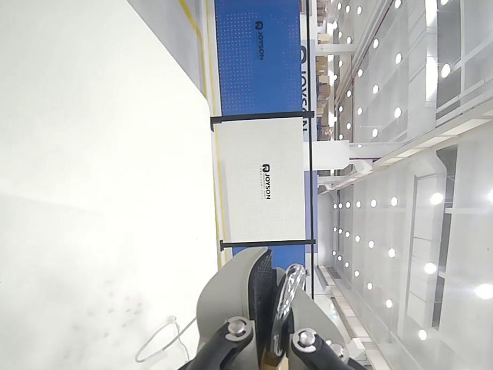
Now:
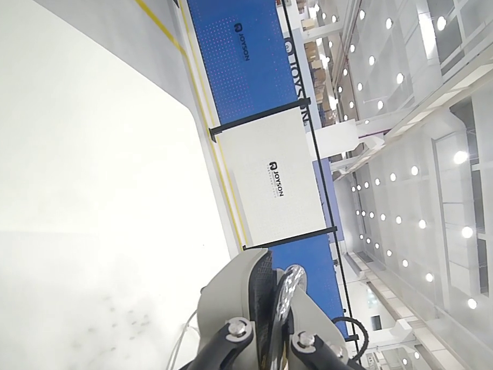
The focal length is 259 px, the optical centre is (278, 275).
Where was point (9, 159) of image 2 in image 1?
[45, 124]
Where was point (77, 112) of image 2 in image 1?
[113, 87]
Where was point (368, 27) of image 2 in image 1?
[379, 56]
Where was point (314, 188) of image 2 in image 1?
[300, 198]
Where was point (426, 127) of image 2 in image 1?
[412, 164]
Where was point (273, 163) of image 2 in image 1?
[266, 166]
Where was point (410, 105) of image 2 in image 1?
[402, 139]
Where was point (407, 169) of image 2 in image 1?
[388, 198]
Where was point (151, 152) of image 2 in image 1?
[169, 139]
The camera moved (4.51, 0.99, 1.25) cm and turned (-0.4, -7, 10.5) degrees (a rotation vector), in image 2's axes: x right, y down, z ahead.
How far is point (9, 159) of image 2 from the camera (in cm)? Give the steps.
Same point in image 1: (45, 124)
Lens distortion: too large to triangulate
Estimated depth ≈ 18.9 cm
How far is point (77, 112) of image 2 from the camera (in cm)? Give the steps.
Same point in image 1: (113, 87)
Lens distortion: too large to triangulate
Estimated depth ≈ 26.5 cm
